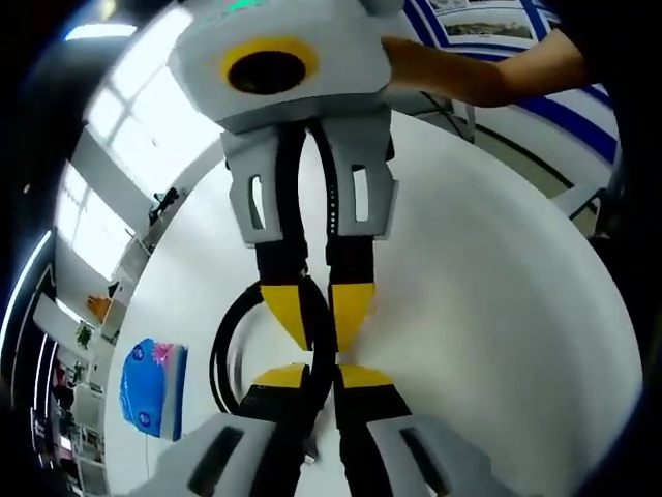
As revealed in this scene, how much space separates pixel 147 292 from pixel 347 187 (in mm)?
776

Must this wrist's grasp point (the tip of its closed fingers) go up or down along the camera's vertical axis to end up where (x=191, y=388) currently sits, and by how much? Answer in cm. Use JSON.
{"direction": "down", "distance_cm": 9.9}

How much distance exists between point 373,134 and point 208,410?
0.267 meters

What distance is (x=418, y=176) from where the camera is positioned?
8.19 inches

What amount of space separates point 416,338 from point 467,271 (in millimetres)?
57

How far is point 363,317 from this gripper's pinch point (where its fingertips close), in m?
0.030

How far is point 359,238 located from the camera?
11.4 centimetres

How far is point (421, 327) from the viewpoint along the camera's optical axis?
12.6 cm

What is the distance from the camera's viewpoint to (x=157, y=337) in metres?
0.318

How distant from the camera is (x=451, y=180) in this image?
18.1 centimetres

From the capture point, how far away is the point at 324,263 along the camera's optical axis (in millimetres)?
203

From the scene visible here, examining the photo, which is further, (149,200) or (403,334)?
(149,200)

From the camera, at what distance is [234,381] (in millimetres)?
170

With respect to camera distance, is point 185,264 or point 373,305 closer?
point 373,305

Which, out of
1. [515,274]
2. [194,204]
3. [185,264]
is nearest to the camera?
[515,274]

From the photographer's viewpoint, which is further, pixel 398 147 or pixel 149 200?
pixel 149 200

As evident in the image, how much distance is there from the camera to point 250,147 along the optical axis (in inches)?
3.88

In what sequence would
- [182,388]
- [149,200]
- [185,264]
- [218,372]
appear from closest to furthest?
[218,372], [182,388], [185,264], [149,200]

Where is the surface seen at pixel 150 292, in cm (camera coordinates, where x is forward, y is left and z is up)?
(52.0, 55.8, -9.3)

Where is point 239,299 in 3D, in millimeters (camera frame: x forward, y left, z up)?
(200, 86, -36)

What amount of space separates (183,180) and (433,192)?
2.535 meters

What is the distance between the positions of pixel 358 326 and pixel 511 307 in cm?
10.1

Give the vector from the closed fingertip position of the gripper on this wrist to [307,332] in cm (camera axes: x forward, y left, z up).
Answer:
(1.8, 1.1, 0.4)

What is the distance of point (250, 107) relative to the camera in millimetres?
65

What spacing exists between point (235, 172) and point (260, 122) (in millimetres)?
32

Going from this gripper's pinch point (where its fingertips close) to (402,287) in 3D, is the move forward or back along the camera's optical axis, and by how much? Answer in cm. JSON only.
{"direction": "forward", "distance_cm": 2.5}

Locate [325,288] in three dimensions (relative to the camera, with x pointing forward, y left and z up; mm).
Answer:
(185, 2, -21)
